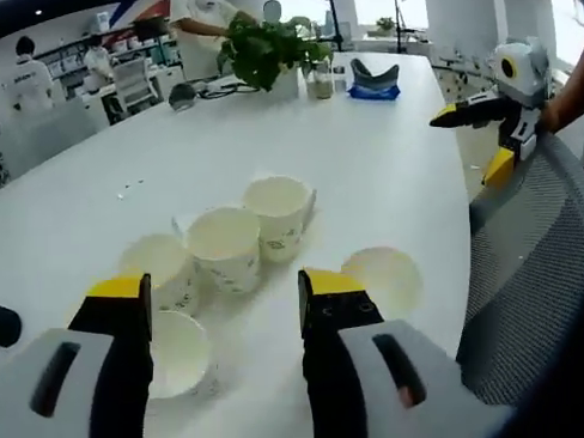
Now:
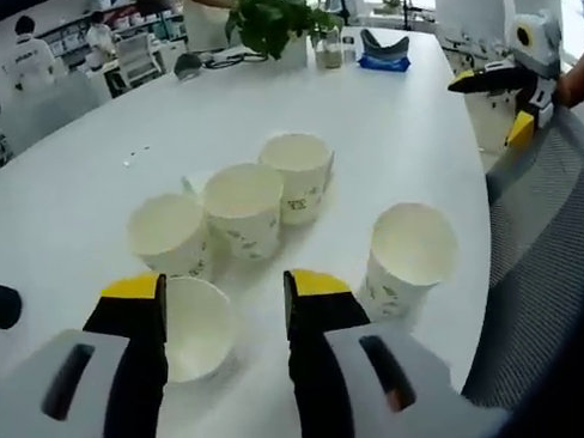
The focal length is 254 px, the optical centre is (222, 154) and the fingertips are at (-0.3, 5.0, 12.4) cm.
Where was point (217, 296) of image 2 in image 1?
[196, 328]
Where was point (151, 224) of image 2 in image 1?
[141, 261]
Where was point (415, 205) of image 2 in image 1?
[385, 248]
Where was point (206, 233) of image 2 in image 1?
[191, 271]
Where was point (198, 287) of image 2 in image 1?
[178, 320]
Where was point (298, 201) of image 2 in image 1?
[277, 242]
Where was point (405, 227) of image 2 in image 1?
[371, 271]
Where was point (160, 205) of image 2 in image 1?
[150, 245]
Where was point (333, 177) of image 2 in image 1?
[316, 214]
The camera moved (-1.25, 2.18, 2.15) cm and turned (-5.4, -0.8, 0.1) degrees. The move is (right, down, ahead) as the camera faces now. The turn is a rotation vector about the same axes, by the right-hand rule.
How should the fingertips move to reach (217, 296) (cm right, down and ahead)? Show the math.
Match in image 1: (196, 328)
Lens distortion: too large to triangulate
Depth ~ 13.9 cm
Right of the camera ~ -0.3 cm
Down from the camera ~ 8.8 cm
From the fingertips = (right, down, depth) - fingertips = (-0.3, 8.8, 13.9) - (-0.3, 5.0, 12.4) = (0.0, 3.8, 1.5) cm
Between the fingers? no
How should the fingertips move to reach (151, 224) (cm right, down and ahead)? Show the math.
Match in image 1: (141, 261)
Lens distortion: too large to triangulate
Depth ~ 20.6 cm
Right of the camera ~ -6.1 cm
Down from the camera ~ 6.0 cm
From the fingertips = (right, down, depth) - fingertips = (-6.1, 6.0, 20.6) - (-0.3, 5.0, 12.4) = (-5.8, 1.0, 8.2) cm
Between the fingers? no
